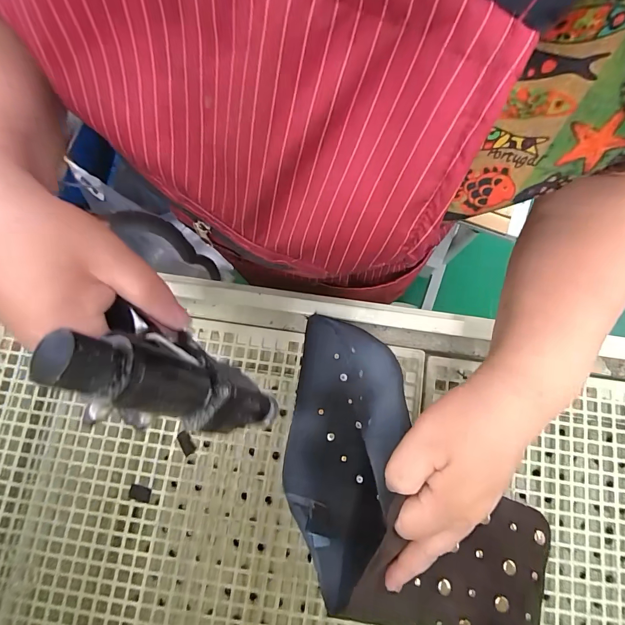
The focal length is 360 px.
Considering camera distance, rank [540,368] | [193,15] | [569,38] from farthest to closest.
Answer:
1. [540,368]
2. [193,15]
3. [569,38]

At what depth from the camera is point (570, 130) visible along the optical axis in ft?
0.449

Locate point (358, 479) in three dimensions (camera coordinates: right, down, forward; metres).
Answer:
(0.043, 0.159, 0.339)

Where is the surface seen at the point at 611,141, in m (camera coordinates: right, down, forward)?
(0.113, -0.065, 0.135)

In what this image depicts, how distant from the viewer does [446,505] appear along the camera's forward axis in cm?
20.3

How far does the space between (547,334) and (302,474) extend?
24.1cm

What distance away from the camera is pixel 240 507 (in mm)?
432

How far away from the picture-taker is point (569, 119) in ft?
0.445

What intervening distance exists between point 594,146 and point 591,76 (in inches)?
0.98

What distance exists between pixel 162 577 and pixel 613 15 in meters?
0.575

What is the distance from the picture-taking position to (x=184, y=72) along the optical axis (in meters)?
0.159

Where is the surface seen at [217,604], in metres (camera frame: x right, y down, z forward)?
(-0.109, 0.336, 0.411)

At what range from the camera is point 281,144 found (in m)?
0.159

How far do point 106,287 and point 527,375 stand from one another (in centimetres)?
23.2

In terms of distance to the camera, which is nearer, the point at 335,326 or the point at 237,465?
the point at 335,326

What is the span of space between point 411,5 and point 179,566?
21.21 inches

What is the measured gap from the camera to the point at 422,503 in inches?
8.42

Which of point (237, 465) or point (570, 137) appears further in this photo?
point (237, 465)

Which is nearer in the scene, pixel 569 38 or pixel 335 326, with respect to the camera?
pixel 569 38

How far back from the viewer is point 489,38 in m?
0.112

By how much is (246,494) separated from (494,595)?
0.892 feet

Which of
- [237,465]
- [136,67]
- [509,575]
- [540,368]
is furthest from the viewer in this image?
[237,465]

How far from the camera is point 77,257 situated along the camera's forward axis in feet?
0.559
